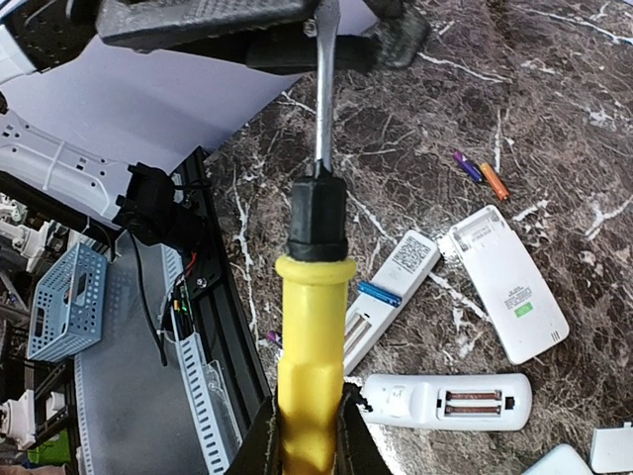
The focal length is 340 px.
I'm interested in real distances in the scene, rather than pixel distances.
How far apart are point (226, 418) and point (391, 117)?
16.22 inches

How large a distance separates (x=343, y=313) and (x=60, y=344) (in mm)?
710

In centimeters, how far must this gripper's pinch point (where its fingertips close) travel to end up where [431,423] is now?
19.2

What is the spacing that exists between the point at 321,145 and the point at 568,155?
1.033ft

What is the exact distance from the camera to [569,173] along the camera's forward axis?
0.253 meters

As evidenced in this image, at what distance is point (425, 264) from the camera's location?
0.284 metres

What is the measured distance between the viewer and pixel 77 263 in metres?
0.575

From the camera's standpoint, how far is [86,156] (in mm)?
341

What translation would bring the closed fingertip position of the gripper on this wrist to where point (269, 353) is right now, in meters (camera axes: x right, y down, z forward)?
(-0.042, 0.075, 0.263)

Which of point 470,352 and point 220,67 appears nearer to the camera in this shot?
point 470,352

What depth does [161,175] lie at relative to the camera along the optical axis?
40.8 cm

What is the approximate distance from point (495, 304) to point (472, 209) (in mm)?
100

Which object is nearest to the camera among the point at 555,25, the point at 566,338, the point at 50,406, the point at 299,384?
the point at 299,384

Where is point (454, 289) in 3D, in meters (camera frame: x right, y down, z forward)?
(0.131, 0.046, 0.280)

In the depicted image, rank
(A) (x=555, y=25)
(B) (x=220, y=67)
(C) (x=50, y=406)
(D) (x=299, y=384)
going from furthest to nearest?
(C) (x=50, y=406) > (B) (x=220, y=67) > (A) (x=555, y=25) > (D) (x=299, y=384)

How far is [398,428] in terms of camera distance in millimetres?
255

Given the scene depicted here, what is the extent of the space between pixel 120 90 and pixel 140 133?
0.310ft

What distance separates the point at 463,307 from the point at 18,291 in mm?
3645

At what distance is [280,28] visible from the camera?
0.362ft

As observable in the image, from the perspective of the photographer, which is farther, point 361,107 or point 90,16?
point 361,107

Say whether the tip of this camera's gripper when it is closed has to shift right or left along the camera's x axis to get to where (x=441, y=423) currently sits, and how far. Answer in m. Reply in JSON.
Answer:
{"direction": "right", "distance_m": 0.105}

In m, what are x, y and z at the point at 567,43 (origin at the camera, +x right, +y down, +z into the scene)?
(0.331, -0.248, 0.292)

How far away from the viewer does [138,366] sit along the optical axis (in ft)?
1.528

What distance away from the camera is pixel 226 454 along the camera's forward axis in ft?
1.065

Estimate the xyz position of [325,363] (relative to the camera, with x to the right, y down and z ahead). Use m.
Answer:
(0.005, 0.030, 0.078)

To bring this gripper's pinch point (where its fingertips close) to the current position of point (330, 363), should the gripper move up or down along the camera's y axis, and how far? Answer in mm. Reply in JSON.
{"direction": "up", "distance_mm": 21}

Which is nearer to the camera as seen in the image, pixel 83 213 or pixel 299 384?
pixel 299 384
